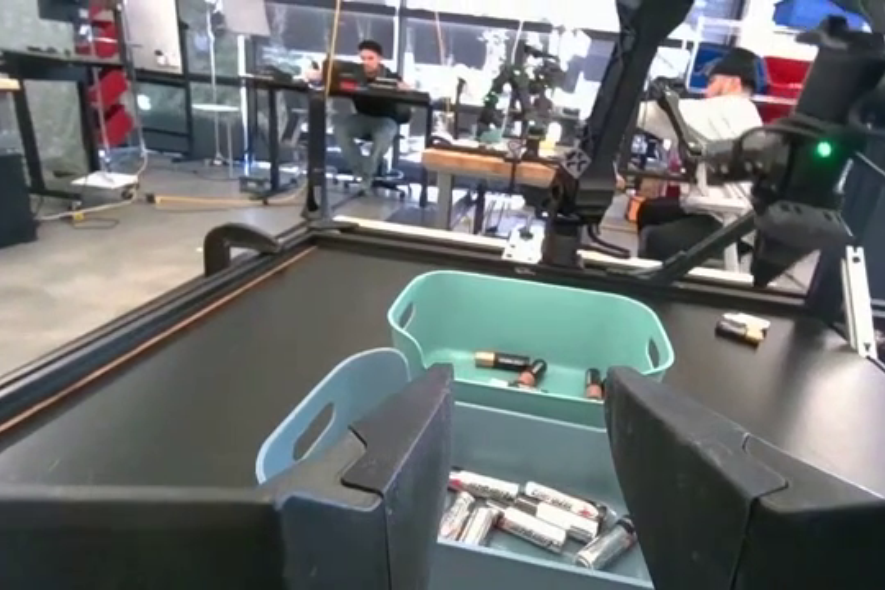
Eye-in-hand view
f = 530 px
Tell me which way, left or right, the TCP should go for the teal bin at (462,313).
Left
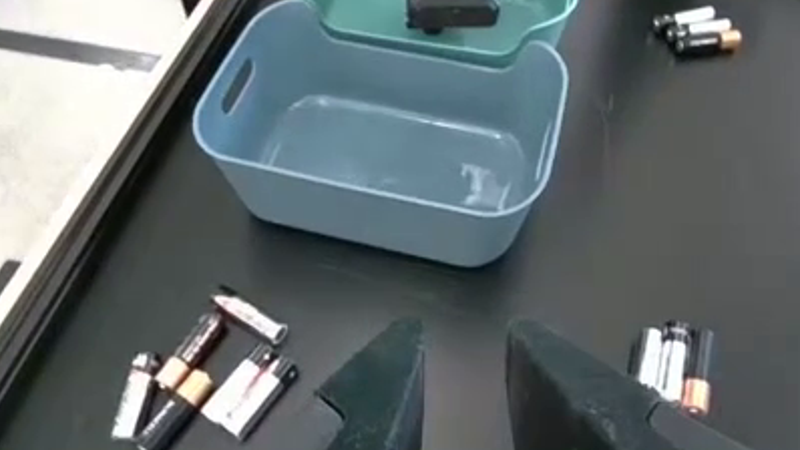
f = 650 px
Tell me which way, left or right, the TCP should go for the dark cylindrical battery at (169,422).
Left
